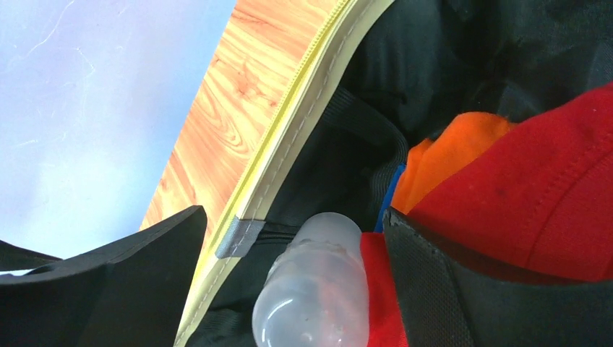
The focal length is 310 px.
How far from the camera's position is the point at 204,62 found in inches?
20.07

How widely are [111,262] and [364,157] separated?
162mm

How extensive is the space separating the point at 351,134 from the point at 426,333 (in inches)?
4.76

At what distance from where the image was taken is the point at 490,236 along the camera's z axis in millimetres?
115

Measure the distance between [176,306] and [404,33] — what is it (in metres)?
0.160

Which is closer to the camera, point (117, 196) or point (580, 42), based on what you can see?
point (580, 42)

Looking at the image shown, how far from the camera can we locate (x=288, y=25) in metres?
0.350

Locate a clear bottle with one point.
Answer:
(314,289)

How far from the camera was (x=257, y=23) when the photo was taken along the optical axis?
39.2 centimetres

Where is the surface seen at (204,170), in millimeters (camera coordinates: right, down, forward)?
(-140, -2, 437)

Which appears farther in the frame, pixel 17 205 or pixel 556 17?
pixel 17 205

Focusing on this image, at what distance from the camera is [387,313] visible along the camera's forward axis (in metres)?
0.133

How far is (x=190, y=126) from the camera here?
1.576 ft

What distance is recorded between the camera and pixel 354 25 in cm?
15.1

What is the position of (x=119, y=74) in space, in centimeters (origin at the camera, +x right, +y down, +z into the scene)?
(-27.4, -14.4, 45.8)

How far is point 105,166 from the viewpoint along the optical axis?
53.1cm

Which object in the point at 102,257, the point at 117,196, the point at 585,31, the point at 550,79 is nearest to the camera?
the point at 102,257

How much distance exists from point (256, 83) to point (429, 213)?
0.967 ft
